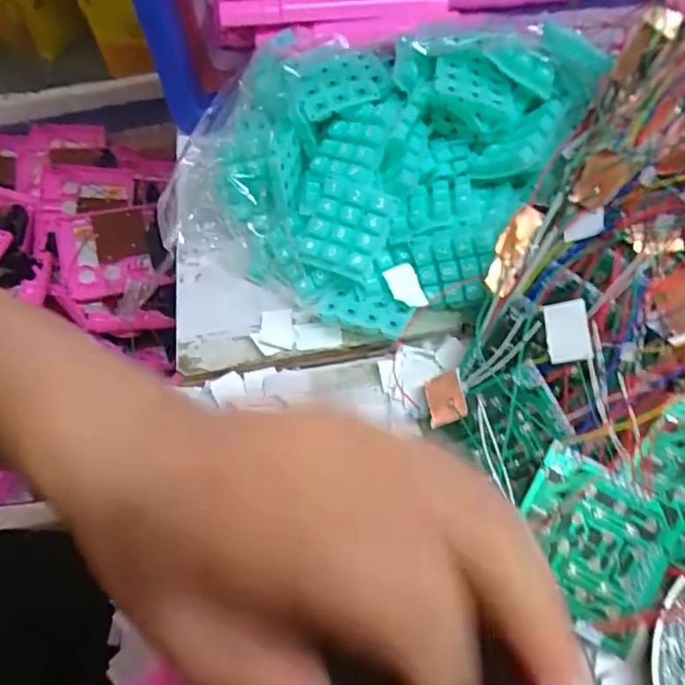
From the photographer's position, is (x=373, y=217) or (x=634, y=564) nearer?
(x=634, y=564)

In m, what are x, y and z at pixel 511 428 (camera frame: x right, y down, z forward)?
(0.091, 0.046, 0.298)

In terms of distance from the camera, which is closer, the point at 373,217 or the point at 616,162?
the point at 616,162

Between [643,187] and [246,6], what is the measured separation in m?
0.301

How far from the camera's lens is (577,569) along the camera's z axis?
0.253 meters

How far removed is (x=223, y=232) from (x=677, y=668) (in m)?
0.365

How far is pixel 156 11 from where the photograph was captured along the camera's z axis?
0.398 m

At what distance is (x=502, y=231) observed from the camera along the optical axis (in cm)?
31.8

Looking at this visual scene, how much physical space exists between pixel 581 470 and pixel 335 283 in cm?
18.0

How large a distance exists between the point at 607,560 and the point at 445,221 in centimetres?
20.2

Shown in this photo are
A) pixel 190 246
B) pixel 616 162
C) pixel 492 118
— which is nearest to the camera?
pixel 616 162

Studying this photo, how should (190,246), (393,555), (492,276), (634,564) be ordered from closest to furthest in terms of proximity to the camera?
(393,555) → (634,564) → (492,276) → (190,246)

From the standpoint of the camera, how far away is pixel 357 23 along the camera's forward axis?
40.3cm

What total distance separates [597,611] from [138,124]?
3.708 feet

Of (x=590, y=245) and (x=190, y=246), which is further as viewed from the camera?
(x=190, y=246)

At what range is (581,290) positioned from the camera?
290 mm

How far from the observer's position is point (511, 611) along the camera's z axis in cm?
11.2

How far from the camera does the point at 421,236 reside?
0.344m

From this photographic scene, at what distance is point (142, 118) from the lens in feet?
3.536

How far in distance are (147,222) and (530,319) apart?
64.2cm

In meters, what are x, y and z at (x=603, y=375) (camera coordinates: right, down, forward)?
(0.134, 0.017, 0.284)

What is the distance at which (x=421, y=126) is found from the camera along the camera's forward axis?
0.363 metres

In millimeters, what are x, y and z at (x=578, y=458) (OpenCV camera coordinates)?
(113, 55, 265)
